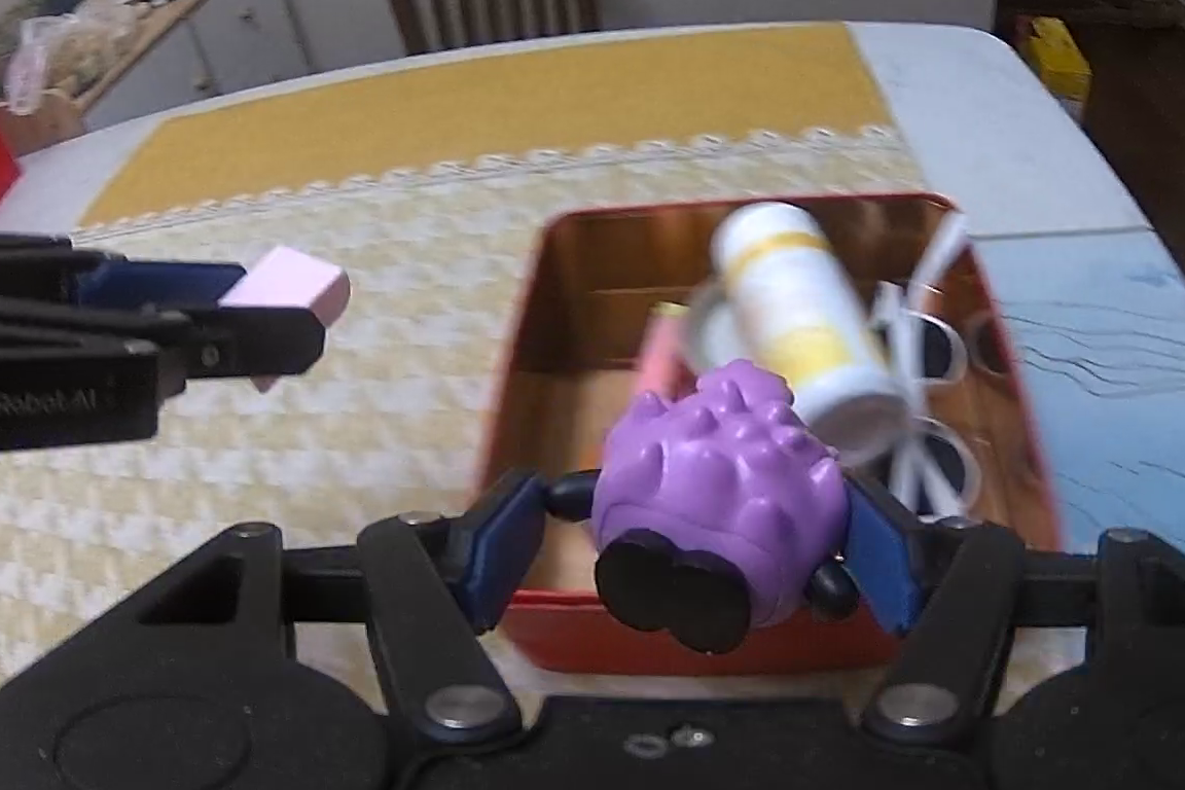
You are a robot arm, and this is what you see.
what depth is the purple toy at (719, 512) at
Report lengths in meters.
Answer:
0.121 meters
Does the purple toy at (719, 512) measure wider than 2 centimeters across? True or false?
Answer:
True
